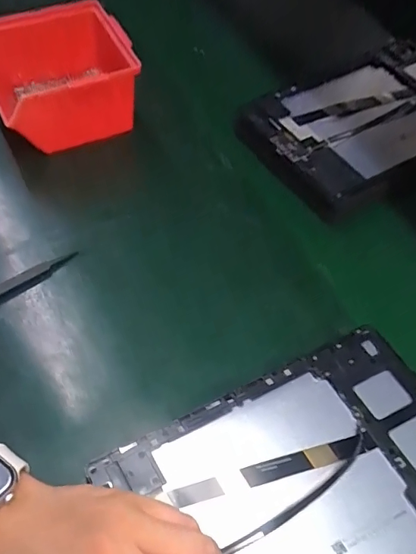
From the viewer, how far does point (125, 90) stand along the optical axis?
17.96 inches

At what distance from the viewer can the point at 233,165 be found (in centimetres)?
48.5

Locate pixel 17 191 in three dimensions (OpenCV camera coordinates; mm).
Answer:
(-184, -79, 436)

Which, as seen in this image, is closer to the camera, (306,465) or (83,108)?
(306,465)

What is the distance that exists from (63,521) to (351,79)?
1.764 feet

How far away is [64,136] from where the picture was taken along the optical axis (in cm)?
46.3

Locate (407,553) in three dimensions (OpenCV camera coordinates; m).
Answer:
(0.122, 0.170, 0.265)

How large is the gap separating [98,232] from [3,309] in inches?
4.69

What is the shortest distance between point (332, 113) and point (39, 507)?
0.471 meters

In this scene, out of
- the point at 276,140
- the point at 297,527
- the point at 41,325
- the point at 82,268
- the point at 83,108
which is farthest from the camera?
the point at 276,140

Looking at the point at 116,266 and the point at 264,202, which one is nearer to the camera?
the point at 116,266

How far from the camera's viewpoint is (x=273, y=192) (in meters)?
0.469

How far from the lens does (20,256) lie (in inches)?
15.03

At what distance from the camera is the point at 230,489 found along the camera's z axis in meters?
0.271

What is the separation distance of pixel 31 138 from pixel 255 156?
21.4 centimetres

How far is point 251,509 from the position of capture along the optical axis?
0.273m

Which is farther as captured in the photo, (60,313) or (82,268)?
(82,268)

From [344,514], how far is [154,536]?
134 millimetres

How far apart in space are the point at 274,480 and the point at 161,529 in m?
0.098

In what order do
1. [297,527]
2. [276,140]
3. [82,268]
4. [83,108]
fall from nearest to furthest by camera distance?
[297,527], [82,268], [83,108], [276,140]

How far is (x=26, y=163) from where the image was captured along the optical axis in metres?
0.457

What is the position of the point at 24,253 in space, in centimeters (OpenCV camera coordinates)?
(-16.0, -1.9, 38.4)

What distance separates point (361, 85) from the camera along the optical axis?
569mm
